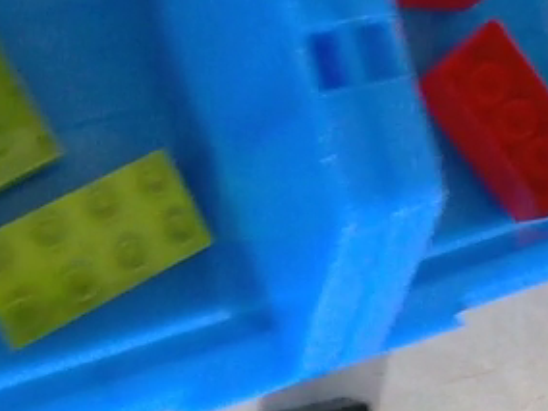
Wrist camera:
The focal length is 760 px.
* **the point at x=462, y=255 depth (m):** 0.240
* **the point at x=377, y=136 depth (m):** 0.145
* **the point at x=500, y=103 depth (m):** 0.256
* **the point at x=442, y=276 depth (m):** 0.209
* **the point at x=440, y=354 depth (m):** 0.266
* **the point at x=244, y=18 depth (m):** 0.171
